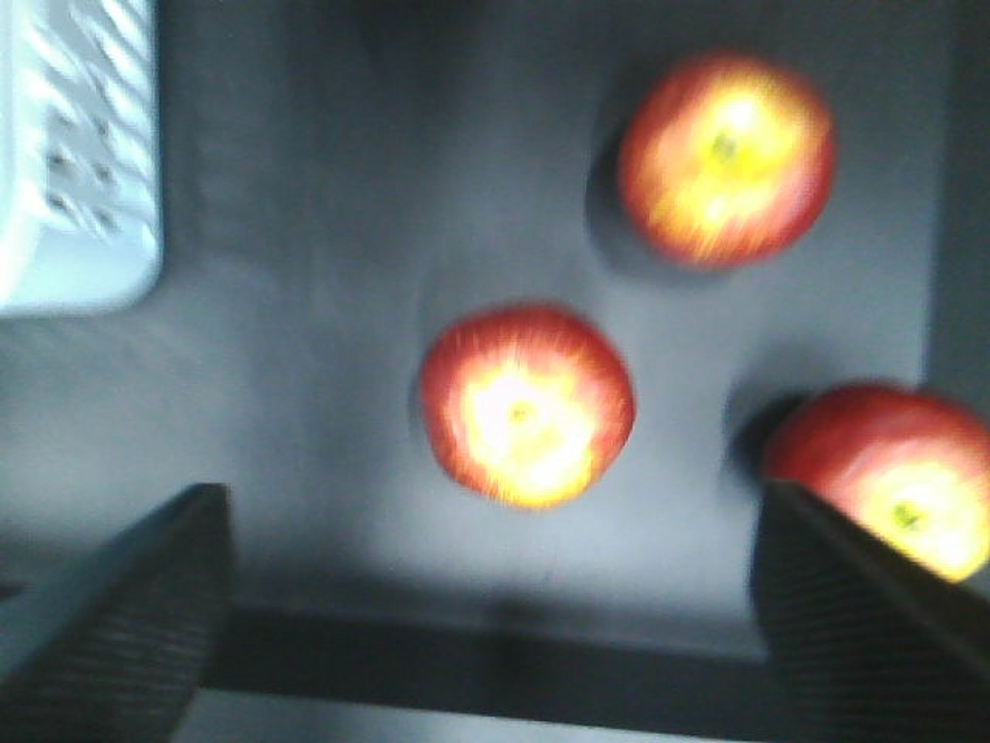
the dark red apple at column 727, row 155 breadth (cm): 7.1
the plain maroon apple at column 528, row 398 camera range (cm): 25.1
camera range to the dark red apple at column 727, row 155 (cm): 25.6
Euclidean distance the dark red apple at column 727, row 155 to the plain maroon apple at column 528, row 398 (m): 0.105
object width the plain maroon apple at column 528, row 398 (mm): 71
